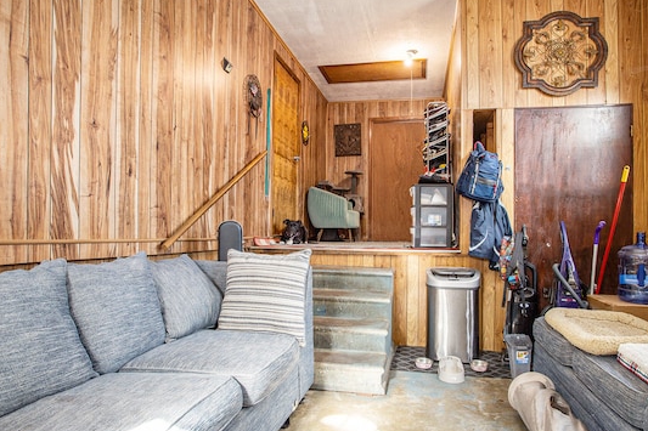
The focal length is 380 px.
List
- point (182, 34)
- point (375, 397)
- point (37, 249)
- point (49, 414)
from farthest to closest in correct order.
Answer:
point (182, 34) → point (375, 397) → point (37, 249) → point (49, 414)

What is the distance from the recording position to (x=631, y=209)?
10.3 ft

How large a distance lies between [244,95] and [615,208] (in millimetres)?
3587

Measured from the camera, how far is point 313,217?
575cm

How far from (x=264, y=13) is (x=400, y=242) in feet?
12.3

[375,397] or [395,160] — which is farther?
[395,160]

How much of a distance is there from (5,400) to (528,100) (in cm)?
391

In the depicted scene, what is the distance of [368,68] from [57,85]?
439cm

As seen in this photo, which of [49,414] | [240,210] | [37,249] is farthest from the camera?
[240,210]

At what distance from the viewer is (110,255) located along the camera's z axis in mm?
2164

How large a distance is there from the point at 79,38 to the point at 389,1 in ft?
9.67

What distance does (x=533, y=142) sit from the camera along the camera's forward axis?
334 centimetres

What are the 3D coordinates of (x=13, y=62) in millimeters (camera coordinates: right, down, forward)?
(-1301, -644, 1686)

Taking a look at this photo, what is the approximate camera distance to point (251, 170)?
397 centimetres

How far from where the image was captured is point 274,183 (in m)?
4.60

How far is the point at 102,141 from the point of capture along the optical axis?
2.12 m

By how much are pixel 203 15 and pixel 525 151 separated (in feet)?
9.80

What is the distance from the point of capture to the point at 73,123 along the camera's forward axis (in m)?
1.95

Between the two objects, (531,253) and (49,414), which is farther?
(531,253)

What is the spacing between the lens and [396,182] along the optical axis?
679 cm

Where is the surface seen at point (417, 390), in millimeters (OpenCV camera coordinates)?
(631, 1176, 2458)

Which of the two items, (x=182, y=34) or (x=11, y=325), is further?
(x=182, y=34)

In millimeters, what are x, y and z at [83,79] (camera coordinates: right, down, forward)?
(-1218, -690, 2008)
